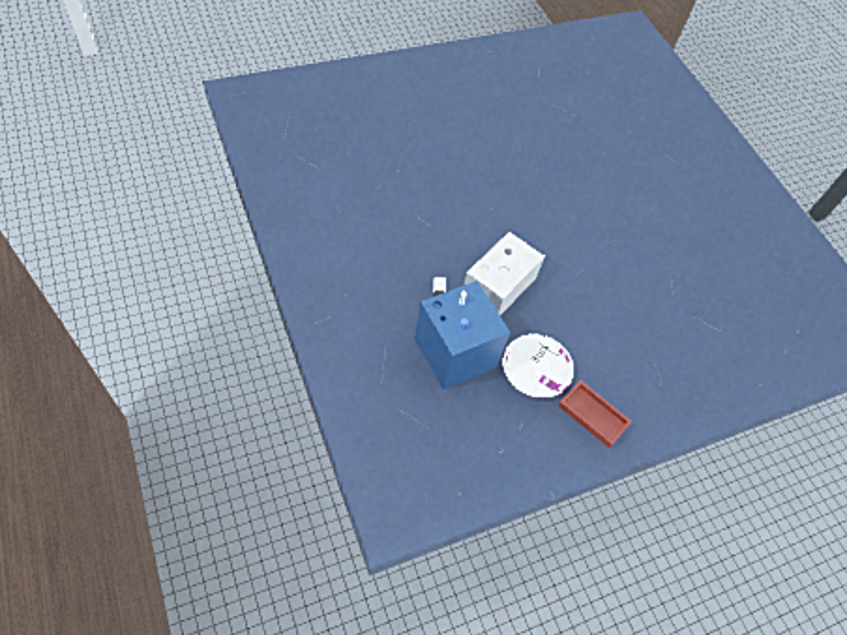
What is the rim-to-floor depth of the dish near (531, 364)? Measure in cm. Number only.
1

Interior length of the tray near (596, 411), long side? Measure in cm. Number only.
6

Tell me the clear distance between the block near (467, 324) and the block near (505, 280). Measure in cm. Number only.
2

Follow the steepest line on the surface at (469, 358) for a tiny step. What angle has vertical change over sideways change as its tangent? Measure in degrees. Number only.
89

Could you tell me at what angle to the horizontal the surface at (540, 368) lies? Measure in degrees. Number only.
0

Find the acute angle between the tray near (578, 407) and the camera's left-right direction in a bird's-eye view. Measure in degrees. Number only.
43

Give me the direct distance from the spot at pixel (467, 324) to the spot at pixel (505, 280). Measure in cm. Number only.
10

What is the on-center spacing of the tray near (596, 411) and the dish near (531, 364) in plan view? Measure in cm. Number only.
8

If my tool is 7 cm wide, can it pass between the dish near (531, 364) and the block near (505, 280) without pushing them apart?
no

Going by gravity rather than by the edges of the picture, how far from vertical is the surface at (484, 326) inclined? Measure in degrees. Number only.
90

